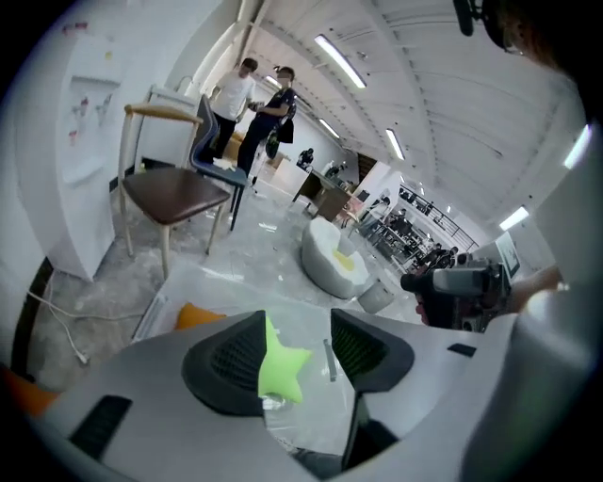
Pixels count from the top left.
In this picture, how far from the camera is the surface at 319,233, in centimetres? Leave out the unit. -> 129.6
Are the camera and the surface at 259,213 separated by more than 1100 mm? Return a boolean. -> True
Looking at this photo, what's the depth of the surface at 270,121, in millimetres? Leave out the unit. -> 1387
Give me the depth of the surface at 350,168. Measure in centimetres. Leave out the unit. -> 536.9
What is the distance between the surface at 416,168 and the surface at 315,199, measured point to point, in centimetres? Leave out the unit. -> 347.4
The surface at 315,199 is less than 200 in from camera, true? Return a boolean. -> True
